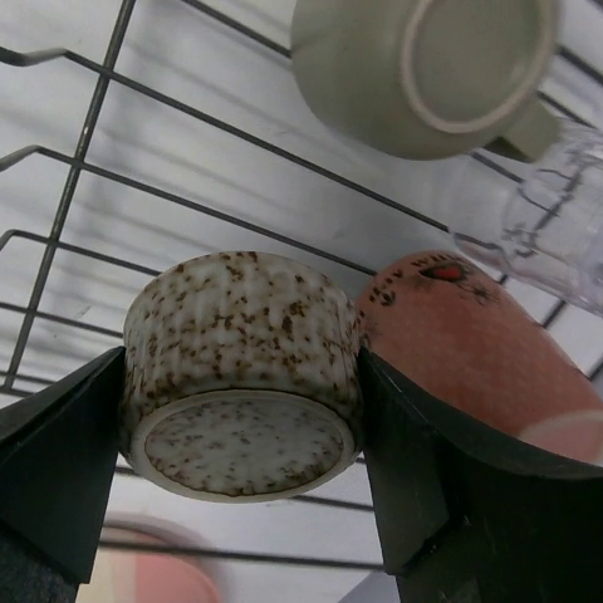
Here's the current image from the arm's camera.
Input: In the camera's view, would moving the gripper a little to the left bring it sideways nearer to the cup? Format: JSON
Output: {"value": "no"}
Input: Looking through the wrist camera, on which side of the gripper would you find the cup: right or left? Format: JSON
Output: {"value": "right"}
